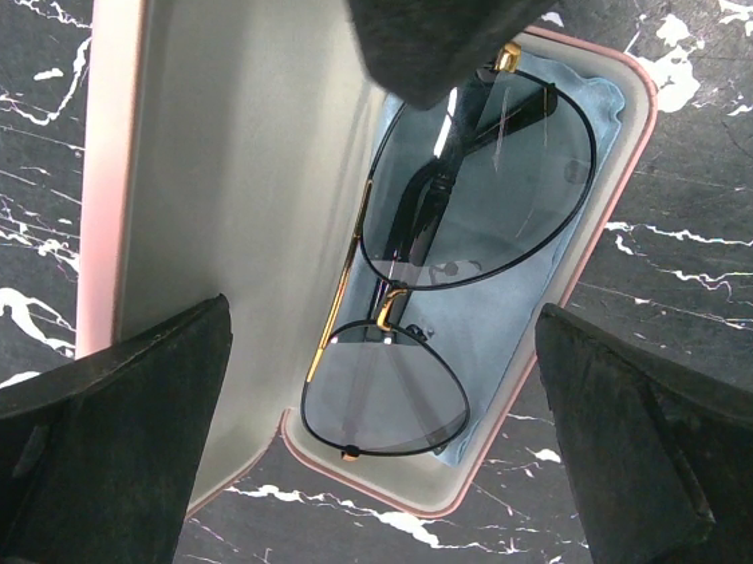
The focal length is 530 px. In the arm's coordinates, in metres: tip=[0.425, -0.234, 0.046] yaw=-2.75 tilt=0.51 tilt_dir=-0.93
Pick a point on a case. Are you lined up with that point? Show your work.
Case: at (233, 109)
Where the gripper would land: (388, 277)
Error right in the image ≈ -0.028 m
Error up in the image ≈ 0.058 m
Image right, in the arm's axes = (cos(yaw), sin(yaw)) = (cos(-2.75), sin(-2.75)) = (-0.924, -0.382)
Image up, in the arm's axes = (-sin(yaw), cos(yaw)) = (0.382, -0.924)
Move = error right * image right + error up * image up = -0.028 * (-0.924, -0.382) + 0.058 * (0.382, -0.924) = (0.048, -0.043) m
Target = tip + move = (0.425, -0.234) + (0.048, -0.043) = (0.473, -0.277) m
Distance to move = sqrt(0.048^2 + (-0.043)^2) = 0.064 m
Lined up (within 0.02 m)? 0.064 >= 0.02, so no
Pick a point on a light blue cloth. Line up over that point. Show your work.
Light blue cloth: at (477, 322)
Where the gripper would land: (388, 277)
Error right in the image ≈ 0.029 m
Error up in the image ≈ -0.015 m
Image right, in the arm's axes = (cos(yaw), sin(yaw)) = (cos(-2.75), sin(-2.75)) = (-0.924, -0.382)
Image up, in the arm's axes = (-sin(yaw), cos(yaw)) = (0.382, -0.924)
Move = error right * image right + error up * image up = 0.029 * (-0.924, -0.382) + (-0.015) * (0.382, -0.924) = (-0.033, 0.003) m
Target = tip + move = (0.425, -0.234) + (-0.033, 0.003) = (0.392, -0.231) m
Distance to move = sqrt((-0.033)^2 + 0.003^2) = 0.033 m
Already lined up (within 0.02 m)? 0.033 >= 0.02, so no
